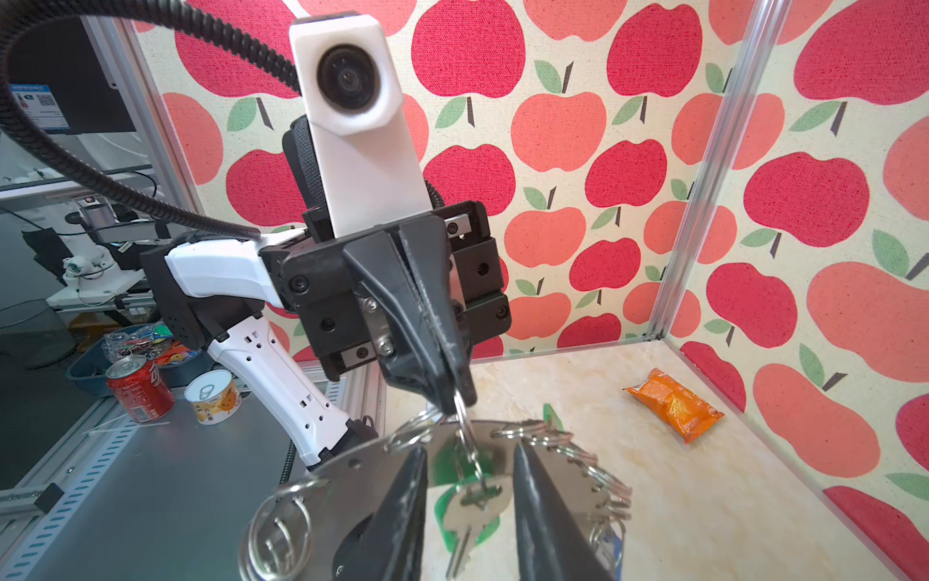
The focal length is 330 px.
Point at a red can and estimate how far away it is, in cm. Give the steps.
Position in the image: (133, 378)
Edges: (122, 358), (157, 418)
Span in the image = √((157 − 122)² + (418 − 358)²) = 69 px
Real span ≈ 12.3 cm
Depth = focal length × real span ÷ span in the image = 330 × 12.3 ÷ 69 = 58.8 cm
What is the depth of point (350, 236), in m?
0.149
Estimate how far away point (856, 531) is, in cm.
49.8
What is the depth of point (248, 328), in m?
0.408
